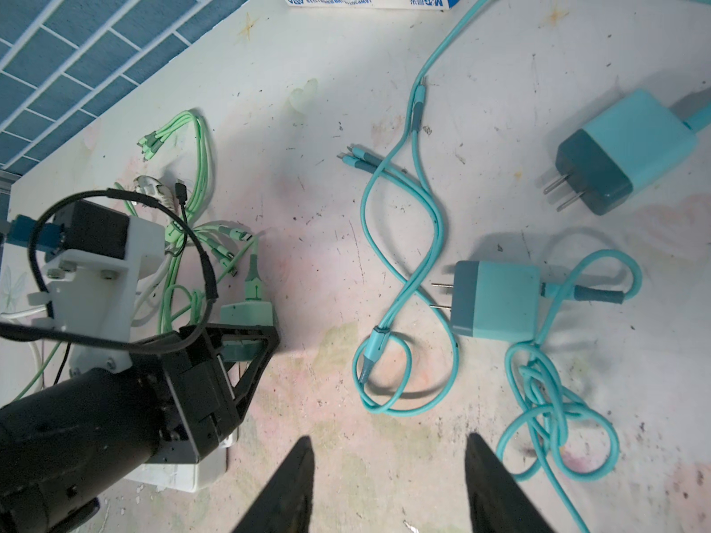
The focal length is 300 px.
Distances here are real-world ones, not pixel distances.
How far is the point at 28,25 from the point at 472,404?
64.2 cm

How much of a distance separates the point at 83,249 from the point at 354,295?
0.161m

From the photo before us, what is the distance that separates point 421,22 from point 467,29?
41 mm

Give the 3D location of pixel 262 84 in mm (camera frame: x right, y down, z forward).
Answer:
(-94, -177, 331)

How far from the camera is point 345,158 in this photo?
0.819ft

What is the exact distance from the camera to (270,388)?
0.263m

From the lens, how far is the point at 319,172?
0.272 meters

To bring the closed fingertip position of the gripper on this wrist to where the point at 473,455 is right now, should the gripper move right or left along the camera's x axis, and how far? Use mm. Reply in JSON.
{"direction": "right", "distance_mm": 25}

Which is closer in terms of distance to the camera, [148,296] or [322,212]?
[322,212]

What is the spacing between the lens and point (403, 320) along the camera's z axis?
211 millimetres

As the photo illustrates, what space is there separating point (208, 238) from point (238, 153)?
8.9 centimetres

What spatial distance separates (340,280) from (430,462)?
0.136 meters

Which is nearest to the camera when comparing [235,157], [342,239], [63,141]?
[342,239]

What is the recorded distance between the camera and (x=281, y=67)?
320mm

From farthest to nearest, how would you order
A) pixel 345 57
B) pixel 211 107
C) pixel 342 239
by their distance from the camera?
pixel 211 107
pixel 345 57
pixel 342 239

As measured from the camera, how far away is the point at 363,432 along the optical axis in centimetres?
21.4

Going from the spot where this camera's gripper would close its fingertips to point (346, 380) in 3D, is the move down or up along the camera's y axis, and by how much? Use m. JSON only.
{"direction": "down", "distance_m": 0.027}

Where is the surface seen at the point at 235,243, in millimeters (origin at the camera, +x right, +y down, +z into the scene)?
(-117, -20, 313)

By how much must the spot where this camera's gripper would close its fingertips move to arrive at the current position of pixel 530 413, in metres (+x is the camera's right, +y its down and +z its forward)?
(0.075, 0.012, 0.041)

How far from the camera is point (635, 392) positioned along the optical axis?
0.140m

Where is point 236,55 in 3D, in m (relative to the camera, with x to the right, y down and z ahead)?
(-0.131, -0.220, 0.362)

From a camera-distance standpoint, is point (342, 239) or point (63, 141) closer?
point (342, 239)

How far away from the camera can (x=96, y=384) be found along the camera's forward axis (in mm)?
166

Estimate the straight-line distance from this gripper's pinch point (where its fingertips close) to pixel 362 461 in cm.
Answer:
14.1

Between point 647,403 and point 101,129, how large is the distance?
2.278 ft

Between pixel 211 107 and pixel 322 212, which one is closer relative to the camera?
pixel 322 212

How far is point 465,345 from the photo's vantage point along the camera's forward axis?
18.7 centimetres
